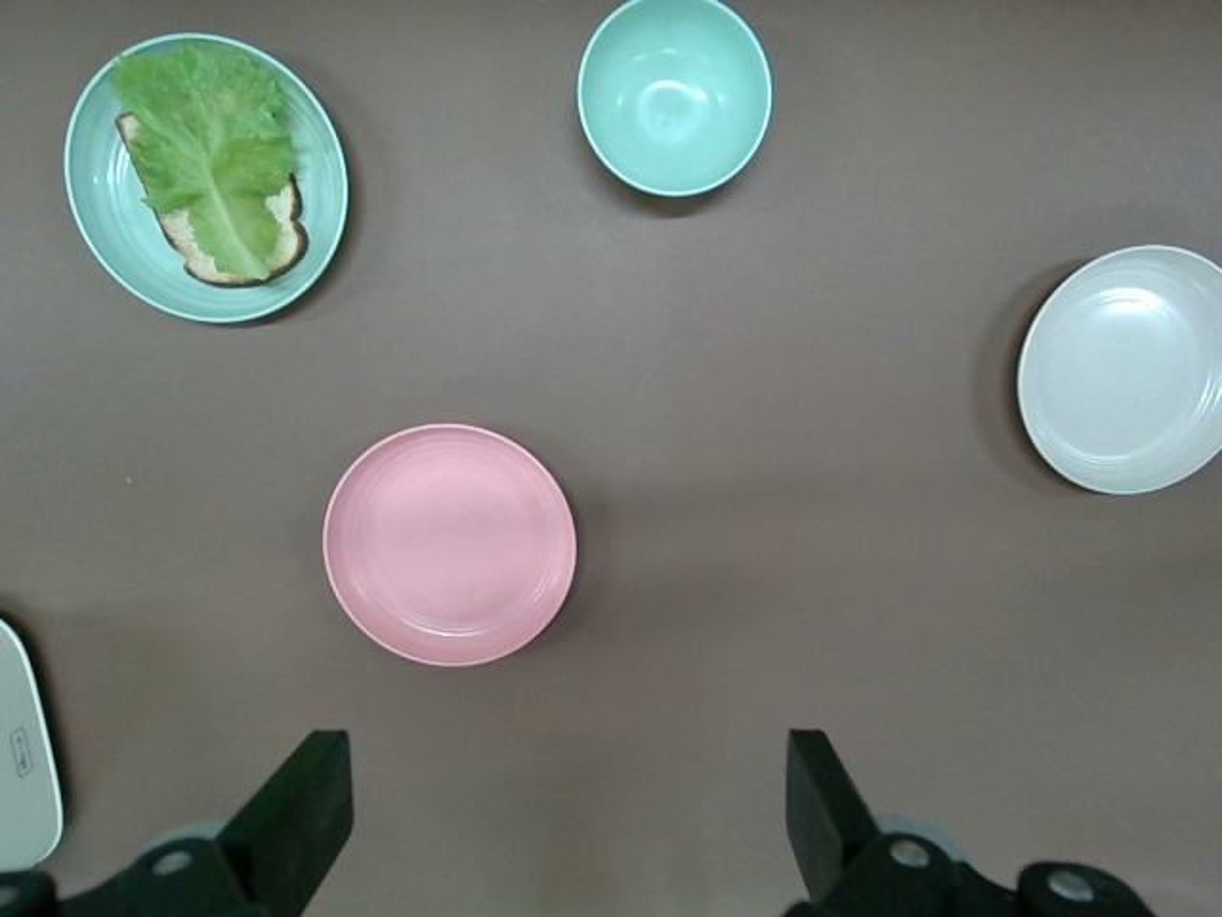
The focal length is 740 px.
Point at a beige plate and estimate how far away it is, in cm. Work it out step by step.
Pixel: (1127, 369)
Edge pixels: (1118, 251), (1118, 493)
Apparent span = 493 − 251 = 242 px
Actual span ≈ 19.3 cm
Depth = focal length × actual span / apparent span = 740 × 19.3 / 242 = 59.0 cm
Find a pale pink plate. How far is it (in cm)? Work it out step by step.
Pixel: (453, 545)
Edge pixels: (323, 545), (577, 545)
Apparent span = 577 − 323 = 254 px
Actual span ≈ 19.9 cm
Depth = focal length × actual span / apparent span = 740 × 19.9 / 254 = 58.0 cm
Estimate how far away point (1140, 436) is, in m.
0.60
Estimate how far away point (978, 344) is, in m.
0.60
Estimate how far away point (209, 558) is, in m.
0.60
